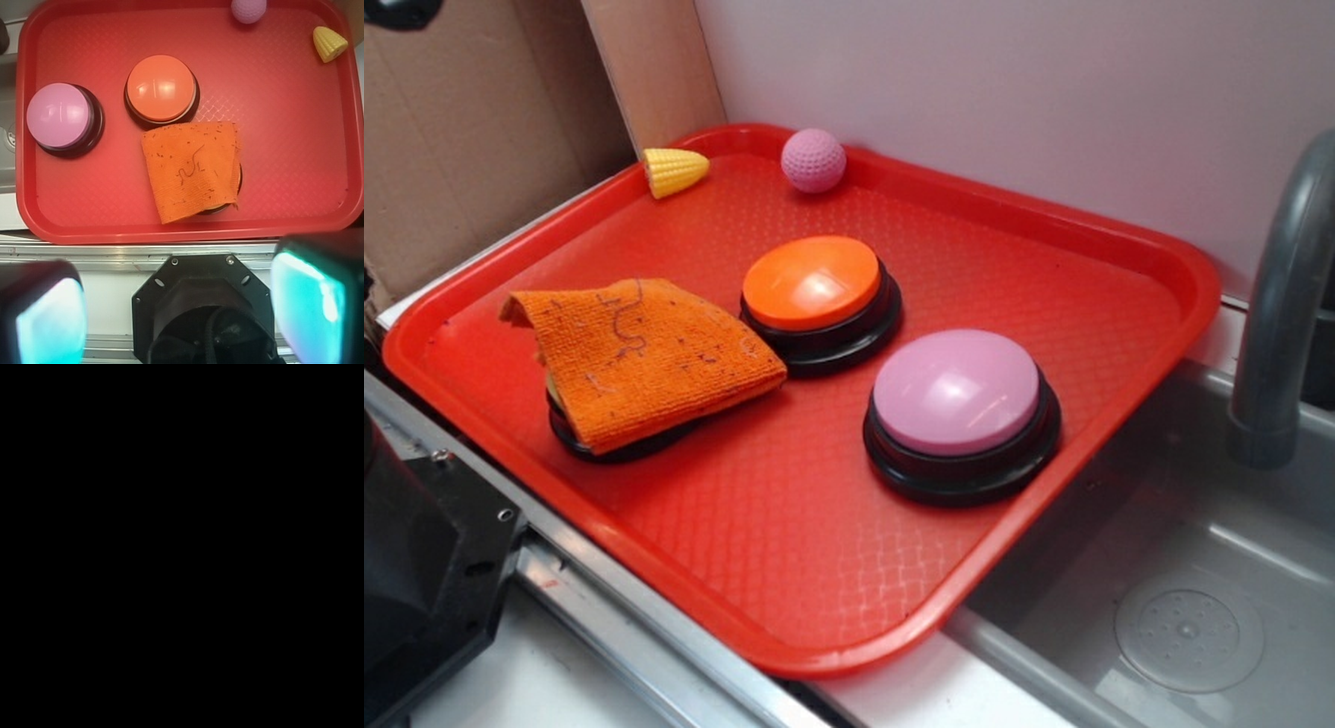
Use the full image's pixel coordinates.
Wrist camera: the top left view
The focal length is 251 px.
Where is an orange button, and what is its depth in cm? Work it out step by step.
Position in the image: (162, 89)
Edge pixels: (125, 89), (196, 89)
Span in the image = 196 - 125 = 71 px
Actual span ≈ 7.6 cm
Distance from the camera = focal length × actual span / span in the image = 251 × 7.6 / 71 = 26.9 cm
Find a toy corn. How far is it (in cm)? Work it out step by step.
Position in the image: (329, 44)
Edge pixels: (316, 50), (338, 33)
Span in the image = √((338 - 316)² + (50 - 33)²) = 28 px
Actual span ≈ 3.3 cm
Distance from the camera = focal length × actual span / span in the image = 251 × 3.3 / 28 = 29.6 cm
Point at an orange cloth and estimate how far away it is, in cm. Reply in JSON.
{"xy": [193, 169], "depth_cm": 23.3}
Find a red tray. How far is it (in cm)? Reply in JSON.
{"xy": [306, 153], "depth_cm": 29.6}
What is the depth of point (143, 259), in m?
0.289
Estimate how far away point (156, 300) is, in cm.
26.5
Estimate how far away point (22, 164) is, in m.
0.286
